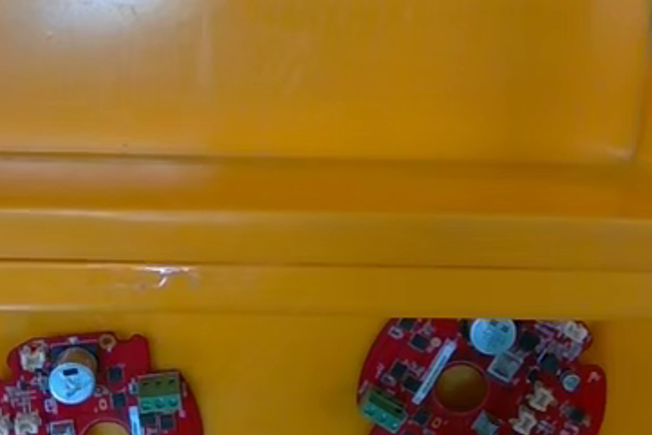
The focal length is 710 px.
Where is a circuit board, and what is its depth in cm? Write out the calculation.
Pixel: (526, 408)
Opposite edges: (367, 416), (602, 416)
Size in pixels = 602 - 367 = 235 px
Actual size ≈ 8.8 cm
Depth = focal length × actual size / size in pixels = 710 × 8.8 / 235 = 26.6 cm
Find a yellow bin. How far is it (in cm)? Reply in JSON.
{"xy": [201, 60], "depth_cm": 24.2}
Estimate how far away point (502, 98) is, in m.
0.25
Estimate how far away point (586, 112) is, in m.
0.25
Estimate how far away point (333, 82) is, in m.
0.24
